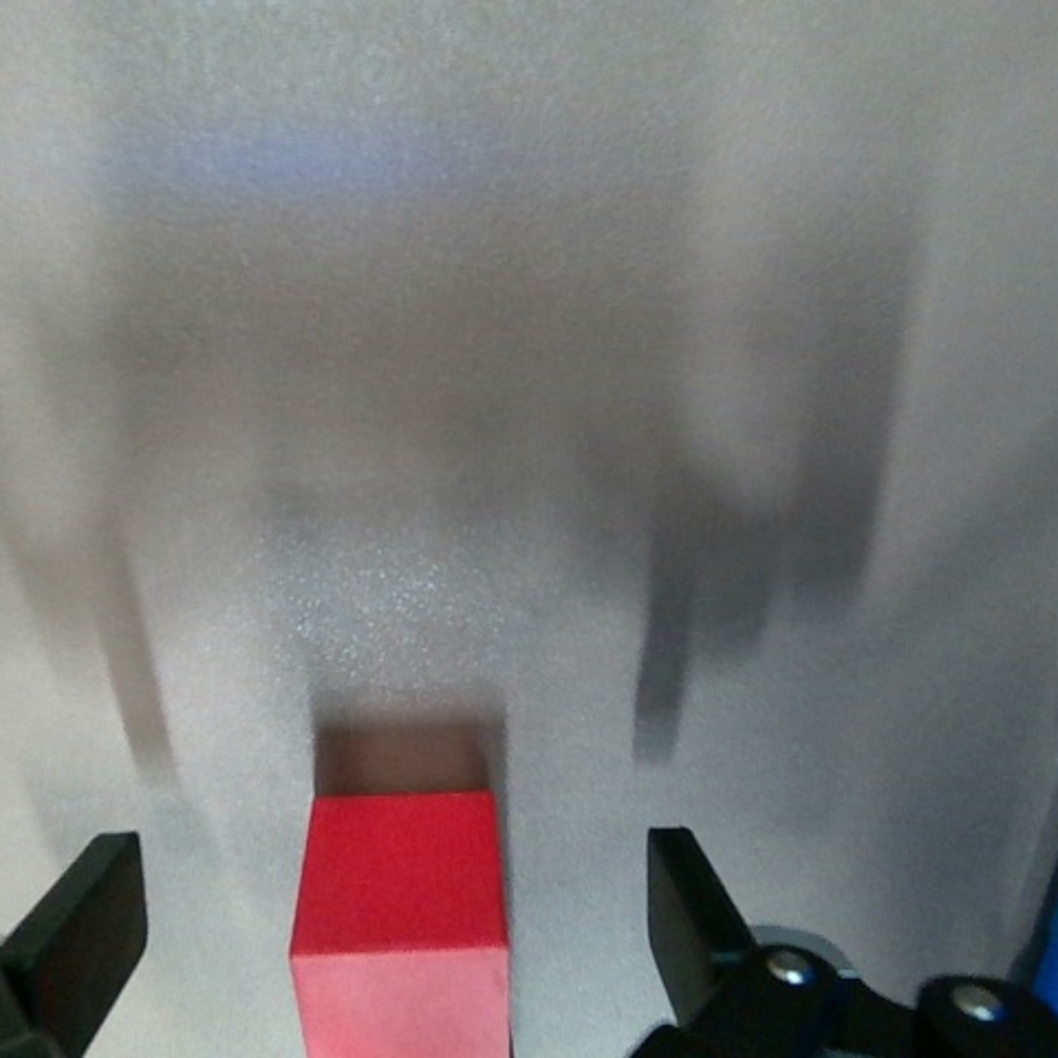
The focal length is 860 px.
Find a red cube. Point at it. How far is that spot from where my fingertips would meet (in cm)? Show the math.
Where the fingertips would meet: at (396, 843), depth ≈ 16.4 cm
Red cube: at (400, 953), depth ≈ 13.0 cm
Ahead = object depth - fingertip depth = 13.0 - 16.4 = -3.4 cm
Right of the fingertips ≈ 0.3 cm
Down from the fingertips ≈ 0.5 cm
Distance = sqrt(ahead^2 + right^2 + down^2) = sqrt((-3.4)^2 + 0.3^2 + 0.5^2) = 3.4 cm
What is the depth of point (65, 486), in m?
0.136
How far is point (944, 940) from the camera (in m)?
0.192
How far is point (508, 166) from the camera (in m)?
0.117
